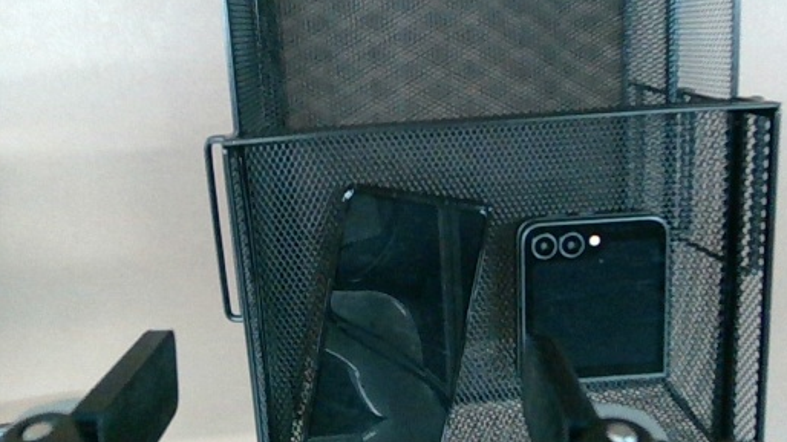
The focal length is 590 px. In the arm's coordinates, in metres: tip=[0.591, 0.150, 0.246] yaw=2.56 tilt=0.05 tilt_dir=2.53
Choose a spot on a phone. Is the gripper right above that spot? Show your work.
Phone: at (409, 254)
Going straight down, the gripper lands at: (356, 232)
Gap right in the image ≈ 0.024 m
Gap up in the image ≈ -0.012 m
Image right, in the arm's axes = (cos(yaw), sin(yaw)) = (cos(2.56), sin(2.56)) = (-0.836, 0.549)
Image up, in the arm's axes = (-sin(yaw), cos(yaw)) = (-0.549, -0.836)
Move = gap right * image right + gap up * image up = 0.024 * (-0.836, 0.549) + (-0.012) * (-0.549, -0.836) = (-0.013, 0.023) m
New position = tip + move = (0.591, 0.150) + (-0.013, 0.023) = (0.578, 0.173) m
Length of the move = sqrt((-0.013)^2 + 0.023^2) = 0.026 m
Lined up (within 0.02 m)? 0.026 >= 0.02, so no
